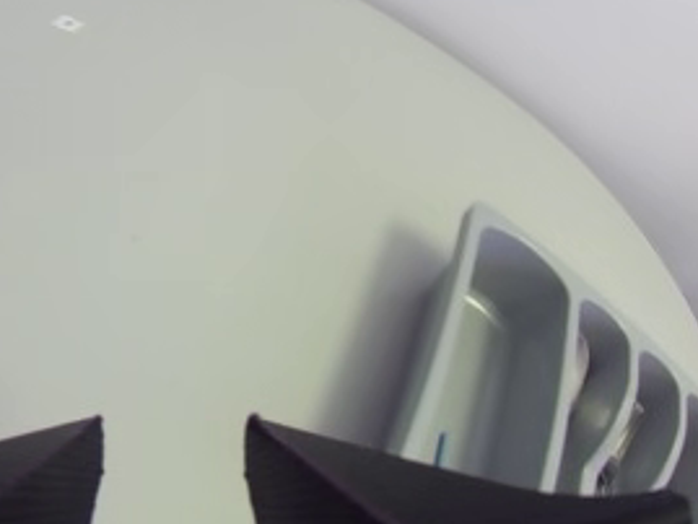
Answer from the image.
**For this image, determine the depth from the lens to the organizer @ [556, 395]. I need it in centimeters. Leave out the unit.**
30.2

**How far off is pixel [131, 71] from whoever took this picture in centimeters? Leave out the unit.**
35.3

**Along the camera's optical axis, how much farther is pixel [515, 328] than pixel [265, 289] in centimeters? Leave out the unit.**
6.5

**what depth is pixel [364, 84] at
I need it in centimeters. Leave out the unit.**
46.8

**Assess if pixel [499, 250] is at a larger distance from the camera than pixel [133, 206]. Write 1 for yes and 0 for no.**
1

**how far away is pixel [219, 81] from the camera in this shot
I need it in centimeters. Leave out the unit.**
38.6

